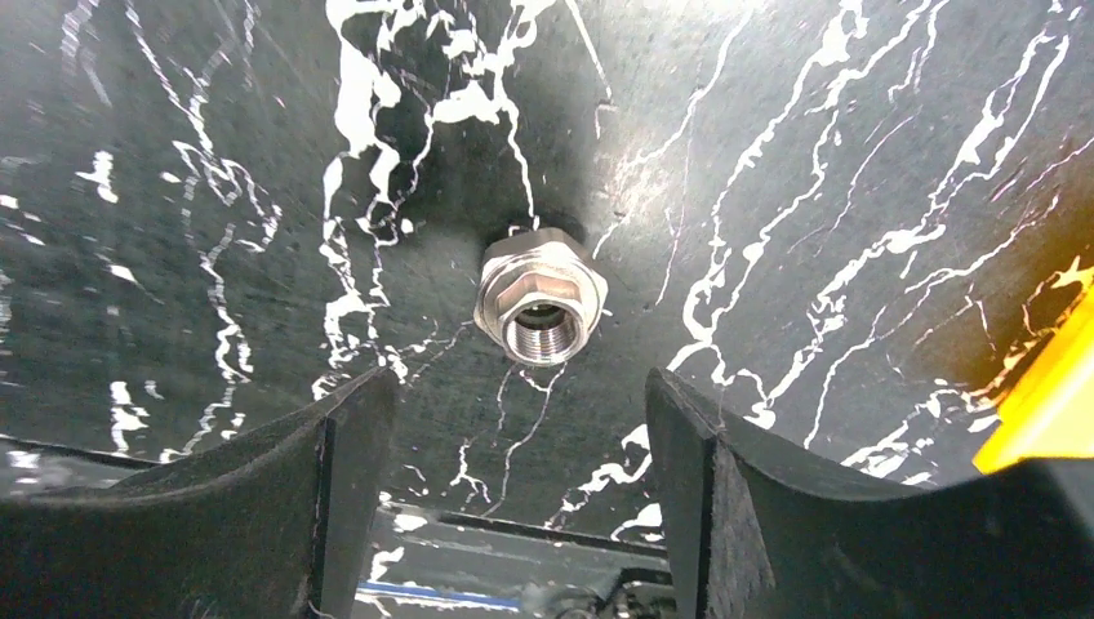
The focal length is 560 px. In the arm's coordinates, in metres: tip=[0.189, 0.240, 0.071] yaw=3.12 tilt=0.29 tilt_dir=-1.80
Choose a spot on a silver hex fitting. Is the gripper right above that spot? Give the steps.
Silver hex fitting: pixel (541, 284)
Where the gripper would land: (516, 334)
Gap right in the image: about 0.008 m
Gap up in the image: about 0.016 m
Image right, in the arm's axes = (cos(yaw), sin(yaw)) = (cos(3.12), sin(3.12)) = (-1.000, 0.022)
Image up, in the arm's axes = (-sin(yaw), cos(yaw)) = (-0.022, -1.000)
Move = gap right * image right + gap up * image up = 0.008 * (-1.000, 0.022) + 0.016 * (-0.022, -1.000) = (-0.008, -0.016) m
New position = tip + move = (0.189, 0.240) + (-0.008, -0.016) = (0.181, 0.224) m
Length of the move = sqrt((-0.008)^2 + (-0.016)^2) = 0.018 m
Lined up (within 0.02 m)? 0.018 < 0.02, so yes
